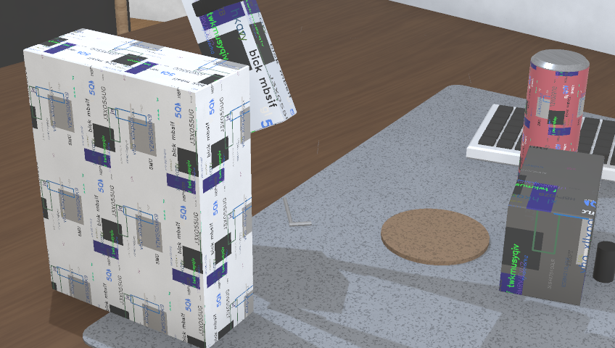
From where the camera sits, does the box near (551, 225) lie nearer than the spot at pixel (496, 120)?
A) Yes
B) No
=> A
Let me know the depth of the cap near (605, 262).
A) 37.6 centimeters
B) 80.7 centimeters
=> B
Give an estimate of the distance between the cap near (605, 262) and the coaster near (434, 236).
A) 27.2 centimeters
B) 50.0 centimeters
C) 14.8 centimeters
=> C
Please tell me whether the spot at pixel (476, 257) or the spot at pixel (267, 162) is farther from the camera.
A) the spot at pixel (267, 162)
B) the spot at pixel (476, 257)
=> A
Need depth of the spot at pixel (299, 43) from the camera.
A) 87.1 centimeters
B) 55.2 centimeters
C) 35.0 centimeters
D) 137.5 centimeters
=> D
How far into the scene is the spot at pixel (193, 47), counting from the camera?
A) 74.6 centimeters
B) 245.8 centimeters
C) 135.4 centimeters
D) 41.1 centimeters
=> C
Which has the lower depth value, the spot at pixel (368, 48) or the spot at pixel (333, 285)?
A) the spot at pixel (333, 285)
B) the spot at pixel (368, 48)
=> A
